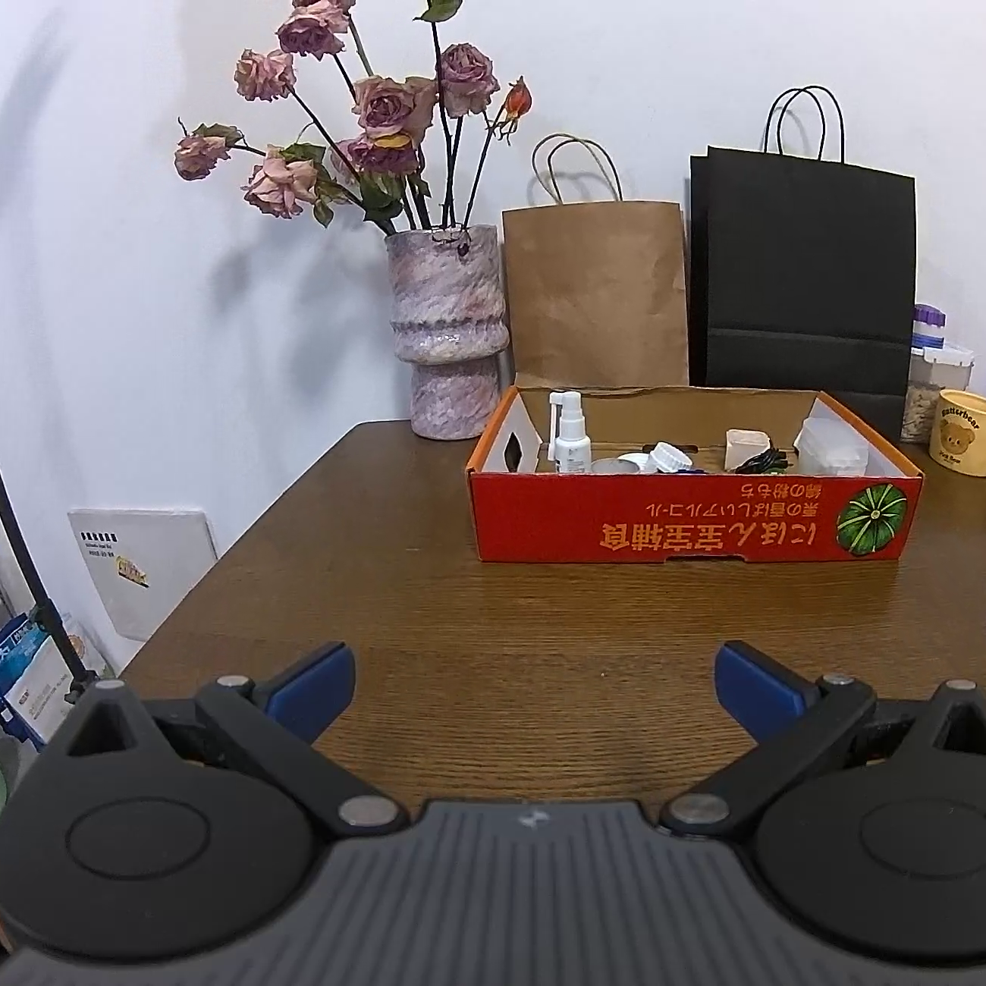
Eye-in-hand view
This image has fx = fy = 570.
the brown paper bag at 596,282 is the destination; in depth from the camera, the box at 529,511 goes farther
If the robot picked up the vase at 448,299, it would carry it to the brown paper bag at 596,282 by moving it to the right in the frame.
Sliding the vase over to the box at 529,511 would move it in the image in this vertical direction: down.
the vase is the destination; in depth from the camera, the box at 529,511 goes farther
